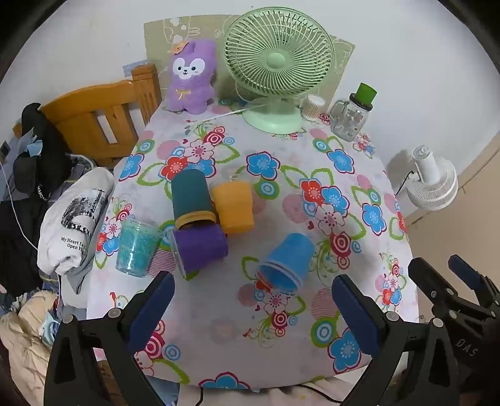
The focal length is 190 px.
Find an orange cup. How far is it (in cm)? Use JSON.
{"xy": [233, 206], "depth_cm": 29.1}
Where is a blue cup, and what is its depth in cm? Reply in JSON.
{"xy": [286, 261], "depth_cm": 25.1}
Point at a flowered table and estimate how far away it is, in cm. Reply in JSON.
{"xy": [281, 337], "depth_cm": 26.1}
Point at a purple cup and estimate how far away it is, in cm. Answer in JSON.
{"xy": [200, 250], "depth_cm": 25.3}
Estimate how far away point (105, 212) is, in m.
0.468
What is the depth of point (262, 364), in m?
0.237
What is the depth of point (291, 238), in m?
0.292
